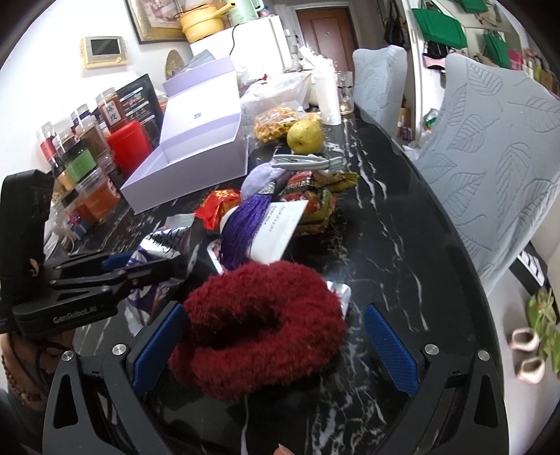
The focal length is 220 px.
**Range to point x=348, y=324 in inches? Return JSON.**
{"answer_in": 5.2}

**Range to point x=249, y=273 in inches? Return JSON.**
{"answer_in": 4.5}

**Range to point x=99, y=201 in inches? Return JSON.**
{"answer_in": 13.2}

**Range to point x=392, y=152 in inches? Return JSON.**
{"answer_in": 10.8}

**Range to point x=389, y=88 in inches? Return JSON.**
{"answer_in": 18.0}

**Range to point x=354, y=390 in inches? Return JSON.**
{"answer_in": 3.9}

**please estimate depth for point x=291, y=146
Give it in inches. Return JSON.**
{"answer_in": 11.8}

